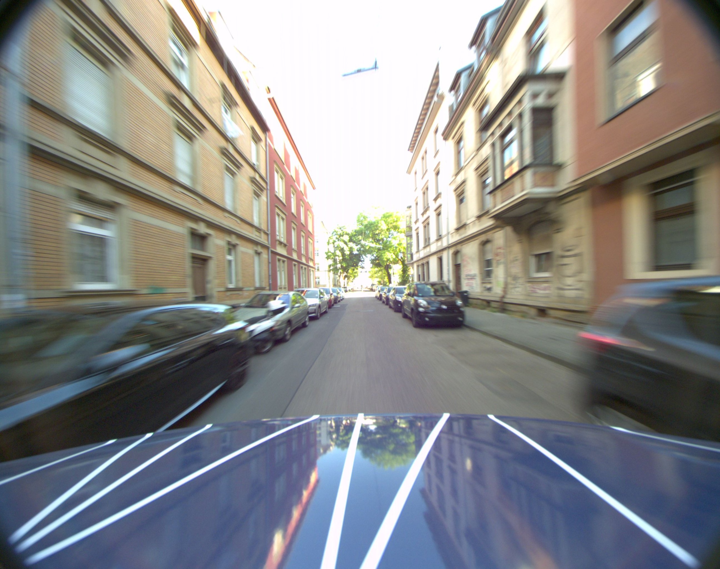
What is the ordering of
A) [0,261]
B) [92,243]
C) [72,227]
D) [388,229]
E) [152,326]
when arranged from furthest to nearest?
1. [388,229]
2. [92,243]
3. [72,227]
4. [0,261]
5. [152,326]

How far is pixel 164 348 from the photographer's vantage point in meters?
2.68

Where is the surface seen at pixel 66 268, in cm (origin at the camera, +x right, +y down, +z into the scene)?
(-590, -37, 506)

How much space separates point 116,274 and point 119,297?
601 mm

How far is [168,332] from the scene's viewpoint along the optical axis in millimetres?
2934

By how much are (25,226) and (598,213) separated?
39.9ft

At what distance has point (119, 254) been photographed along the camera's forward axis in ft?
20.4

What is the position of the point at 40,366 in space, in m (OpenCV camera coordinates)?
(-3.45, 0.85, 2.72)

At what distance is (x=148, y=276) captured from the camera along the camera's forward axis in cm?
705

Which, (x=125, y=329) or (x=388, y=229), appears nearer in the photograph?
(x=125, y=329)

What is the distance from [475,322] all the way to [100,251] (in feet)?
38.0

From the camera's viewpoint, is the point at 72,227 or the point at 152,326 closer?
the point at 152,326

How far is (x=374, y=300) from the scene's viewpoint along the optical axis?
2602cm

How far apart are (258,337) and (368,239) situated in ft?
180

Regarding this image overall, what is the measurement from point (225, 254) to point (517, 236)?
38.9ft

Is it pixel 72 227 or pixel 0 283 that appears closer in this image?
pixel 0 283

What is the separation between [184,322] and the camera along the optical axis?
10.3 feet

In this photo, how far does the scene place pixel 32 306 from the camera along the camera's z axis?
4.52 meters

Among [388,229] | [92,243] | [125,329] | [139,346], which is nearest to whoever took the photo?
[125,329]

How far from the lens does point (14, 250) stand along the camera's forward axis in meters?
4.22

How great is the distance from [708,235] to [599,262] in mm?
2062

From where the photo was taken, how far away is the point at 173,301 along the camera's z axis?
26.1ft

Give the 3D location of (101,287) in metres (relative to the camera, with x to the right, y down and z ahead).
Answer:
(-6.25, 0.01, 6.09)
